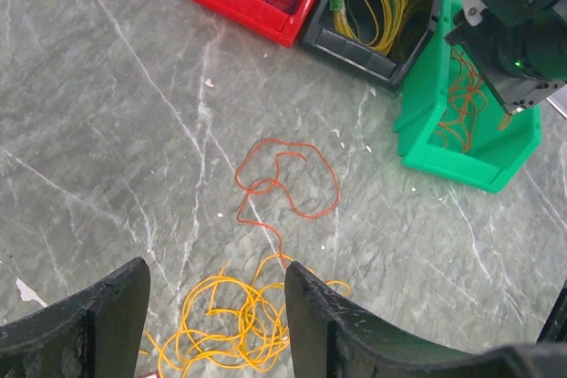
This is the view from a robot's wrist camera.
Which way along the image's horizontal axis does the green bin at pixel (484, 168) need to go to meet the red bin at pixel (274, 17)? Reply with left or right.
left
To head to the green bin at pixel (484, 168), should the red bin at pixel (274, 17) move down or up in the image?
down
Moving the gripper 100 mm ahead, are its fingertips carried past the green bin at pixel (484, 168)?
no
